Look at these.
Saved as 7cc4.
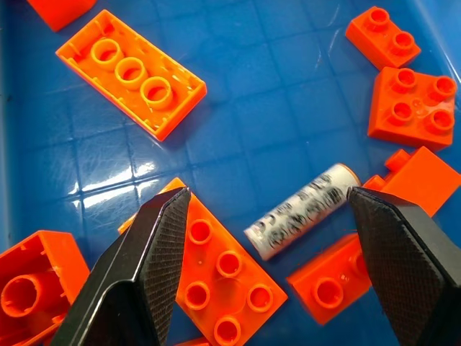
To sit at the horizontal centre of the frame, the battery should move left.
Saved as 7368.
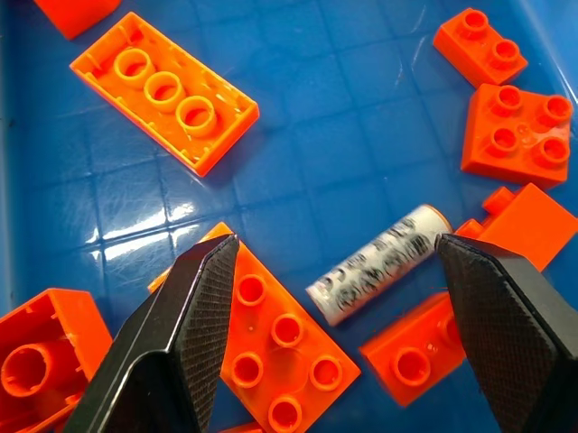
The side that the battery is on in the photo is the right.
